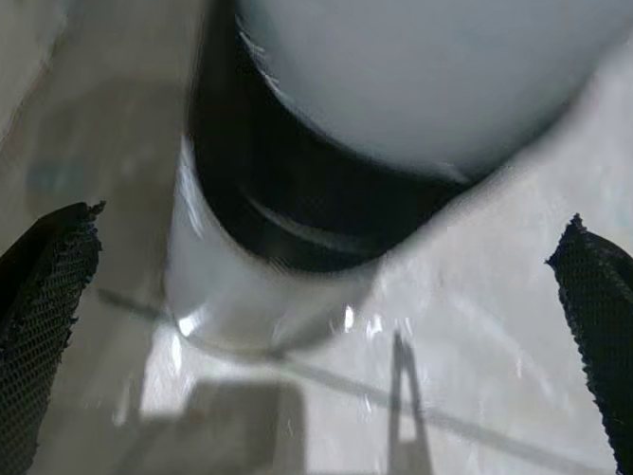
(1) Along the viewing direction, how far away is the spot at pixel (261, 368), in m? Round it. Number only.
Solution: 0.24
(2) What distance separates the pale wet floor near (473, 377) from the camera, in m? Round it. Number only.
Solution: 0.26
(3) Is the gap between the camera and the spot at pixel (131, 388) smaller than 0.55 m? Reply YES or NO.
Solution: YES
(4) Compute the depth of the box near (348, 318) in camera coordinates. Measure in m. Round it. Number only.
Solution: Can't see any box
